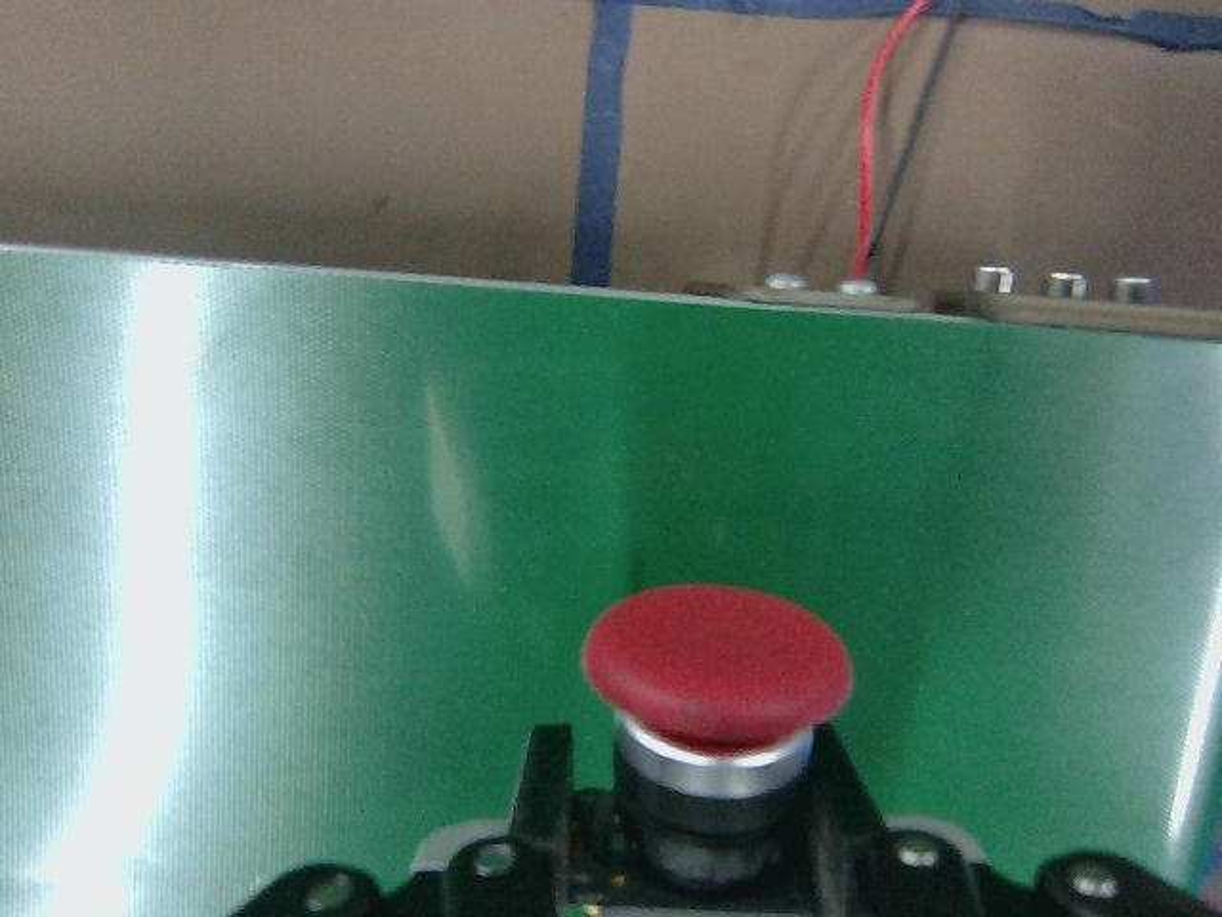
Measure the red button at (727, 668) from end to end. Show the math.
Real size ≈ 4.1 cm
Edge pixels: (582, 658), (853, 678)
Size in the image = √((853 - 582)² + (678 - 658)²) = 272 px
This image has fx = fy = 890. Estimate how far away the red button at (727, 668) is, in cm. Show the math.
Distance from the camera = focal length · real size / size in the image = 890 · 4.1 / 272 = 13.4 cm
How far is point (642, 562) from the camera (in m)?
0.179
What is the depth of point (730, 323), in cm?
16.7
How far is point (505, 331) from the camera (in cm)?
16.7
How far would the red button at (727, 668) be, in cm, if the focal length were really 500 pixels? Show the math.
Distance from the camera = focal length · real size / size in the image = 500 · 4.1 / 272 = 7.5 cm
